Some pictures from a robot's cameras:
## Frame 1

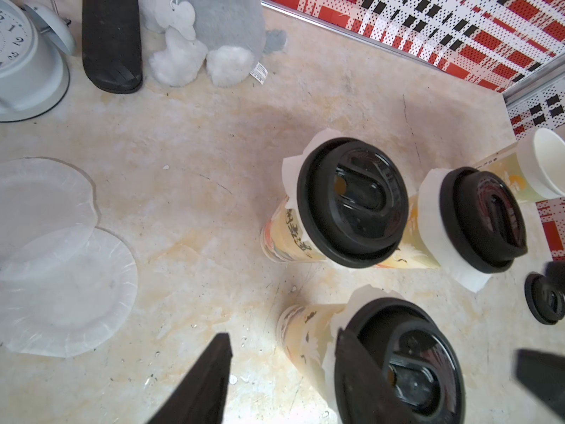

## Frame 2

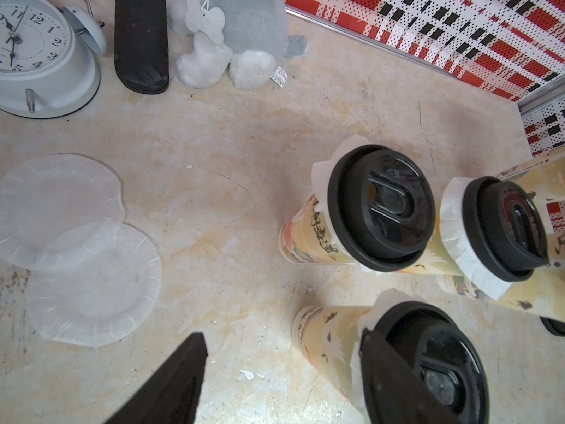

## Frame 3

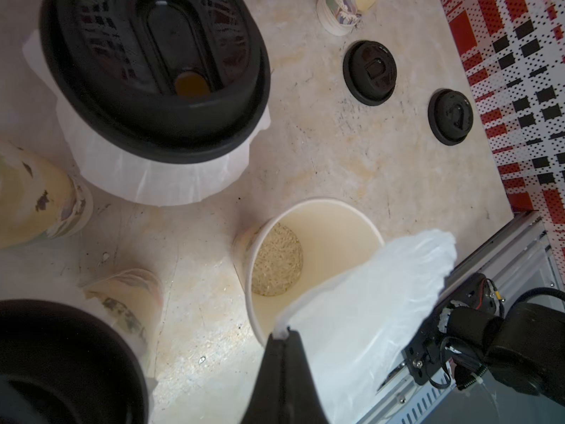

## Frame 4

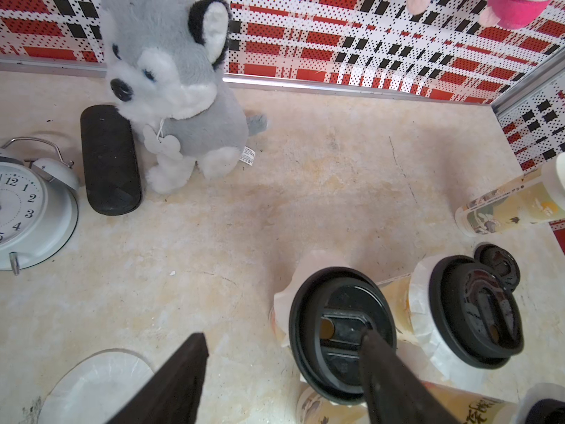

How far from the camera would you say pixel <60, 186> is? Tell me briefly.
The distance from the camera to pixel <60, 186> is 30.6 cm.

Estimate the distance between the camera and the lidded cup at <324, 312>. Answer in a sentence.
Looking through the camera, the lidded cup at <324, 312> is about 17.2 cm away.

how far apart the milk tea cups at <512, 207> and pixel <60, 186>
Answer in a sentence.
The milk tea cups at <512, 207> and pixel <60, 186> sit about 65.9 cm from each other.

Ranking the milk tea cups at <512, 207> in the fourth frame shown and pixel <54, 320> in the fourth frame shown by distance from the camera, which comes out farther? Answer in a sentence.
Comparing pixel <54, 320> in the fourth frame shown and the milk tea cups at <512, 207> in the fourth frame shown, the more distant object is the milk tea cups at <512, 207> in the fourth frame shown.

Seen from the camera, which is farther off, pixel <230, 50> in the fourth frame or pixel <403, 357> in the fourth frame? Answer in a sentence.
Of pixel <230, 50> in the fourth frame and pixel <403, 357> in the fourth frame, the one sitting further away is pixel <230, 50> in the fourth frame.

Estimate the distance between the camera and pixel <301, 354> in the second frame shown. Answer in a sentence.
The z-distance from the camera to pixel <301, 354> in the second frame shown is 28.3 cm.

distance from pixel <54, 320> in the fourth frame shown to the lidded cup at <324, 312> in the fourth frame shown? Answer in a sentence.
The direct distance between pixel <54, 320> in the fourth frame shown and the lidded cup at <324, 312> in the fourth frame shown works out to 32.1 cm.

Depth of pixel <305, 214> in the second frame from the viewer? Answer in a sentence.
The camera's distance to pixel <305, 214> in the second frame comes out to 22.9 cm.

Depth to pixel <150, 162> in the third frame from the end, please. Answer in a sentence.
Relative to the camera, pixel <150, 162> in the third frame from the end sits at a depth of 29.7 cm.

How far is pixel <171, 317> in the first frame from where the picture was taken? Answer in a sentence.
From where the picture was taken, pixel <171, 317> in the first frame is about 26.5 cm away.

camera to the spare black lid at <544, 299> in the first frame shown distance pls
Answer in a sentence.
The depth at the spare black lid at <544, 299> in the first frame shown is 45.7 cm.

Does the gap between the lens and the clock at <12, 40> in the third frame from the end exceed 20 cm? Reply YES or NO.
YES.

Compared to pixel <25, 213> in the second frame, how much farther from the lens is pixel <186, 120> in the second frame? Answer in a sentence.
Relative to the camera, pixel <186, 120> in the second frame is deeper than pixel <25, 213> in the second frame by 8.1 cm.

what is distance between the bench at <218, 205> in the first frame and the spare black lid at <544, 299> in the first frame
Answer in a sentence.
distance from the bench at <218, 205> in the first frame to the spare black lid at <544, 299> in the first frame is roughly 62.5 cm

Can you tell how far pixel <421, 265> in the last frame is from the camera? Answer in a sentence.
The z-distance from the camera to pixel <421, 265> in the last frame is 23.1 cm.

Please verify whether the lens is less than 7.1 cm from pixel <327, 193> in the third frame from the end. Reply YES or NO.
NO.

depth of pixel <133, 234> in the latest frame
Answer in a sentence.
Pixel <133, 234> in the latest frame sits 33.1 cm from the camera.

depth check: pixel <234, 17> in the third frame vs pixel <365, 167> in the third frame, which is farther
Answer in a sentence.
Of pixel <234, 17> in the third frame and pixel <365, 167> in the third frame, the camera is farther from pixel <365, 167> in the third frame.

